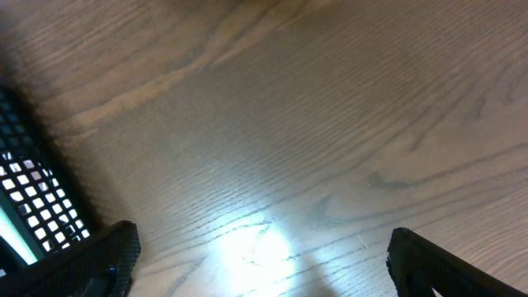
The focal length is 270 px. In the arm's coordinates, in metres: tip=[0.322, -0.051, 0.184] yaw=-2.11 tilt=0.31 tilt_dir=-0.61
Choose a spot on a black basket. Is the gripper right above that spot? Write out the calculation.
Black basket: pixel (46, 210)
Going straight down, the gripper lands at: (258, 158)
Gap right in the image ≈ -0.194 m
Gap up in the image ≈ -0.042 m
Image right, in the arm's axes = (cos(yaw), sin(yaw)) = (cos(-2.11), sin(-2.11)) = (-0.513, -0.858)
Image up, in the arm's axes = (-sin(yaw), cos(yaw)) = (0.858, -0.513)
Move = gap right × image right + gap up × image up = -0.194 × (-0.513, -0.858) + (-0.042) × (0.858, -0.513) = (0.063, 0.188) m
Goal = tip + move = (0.322, -0.051) + (0.063, 0.188) = (0.385, 0.137) m
Distance to move = √(0.063² + 0.188²) = 0.198 m
Lined up (within 0.02 m)? 0.198 ≥ 0.02, so no
